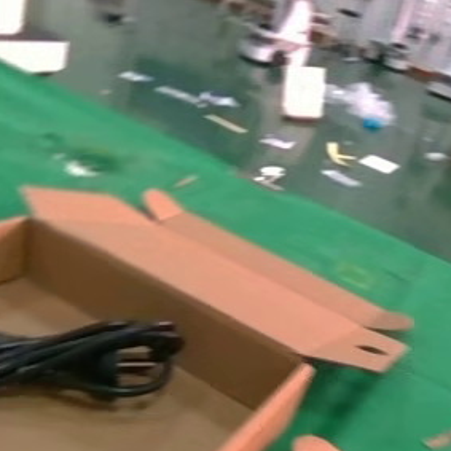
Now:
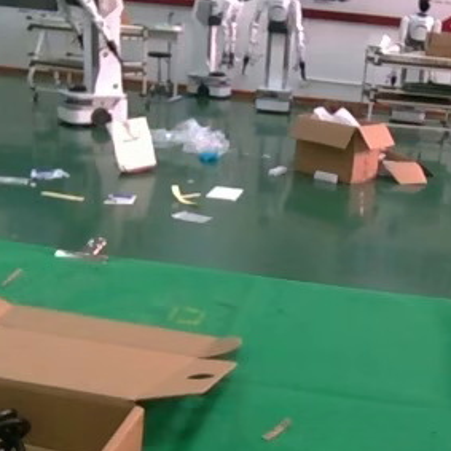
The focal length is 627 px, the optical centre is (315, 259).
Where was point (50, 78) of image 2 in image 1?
[241, 11]
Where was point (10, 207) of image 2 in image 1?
[175, 121]
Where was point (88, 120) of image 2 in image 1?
[265, 58]
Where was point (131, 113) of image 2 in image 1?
[309, 62]
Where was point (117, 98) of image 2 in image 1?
[298, 44]
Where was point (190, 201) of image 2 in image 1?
[343, 162]
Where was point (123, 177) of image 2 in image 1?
[285, 121]
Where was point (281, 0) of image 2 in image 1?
out of view
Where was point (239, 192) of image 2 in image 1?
[394, 166]
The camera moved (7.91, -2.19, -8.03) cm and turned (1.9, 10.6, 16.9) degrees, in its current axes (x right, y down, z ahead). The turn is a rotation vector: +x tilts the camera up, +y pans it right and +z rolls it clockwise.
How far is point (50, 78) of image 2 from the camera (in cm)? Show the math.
Same point in image 1: (241, 11)
Lens distortion: small
Corrected for the turn = (241, 11) rotated by (-1.9, -10.6, -16.9) degrees = (53, 73)
Disparity in y = 73 - 78 = -5 px, too small to triangulate
Depth ≈ 717.8 cm
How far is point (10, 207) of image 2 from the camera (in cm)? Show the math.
Same point in image 1: (175, 121)
Lens distortion: small
Corrected for the turn = (175, 121) rotated by (-1.9, -10.6, -16.9) degrees = (15, 201)
Disparity in y = 201 - 207 = -6 px, too small to triangulate
Depth ≈ 333.7 cm
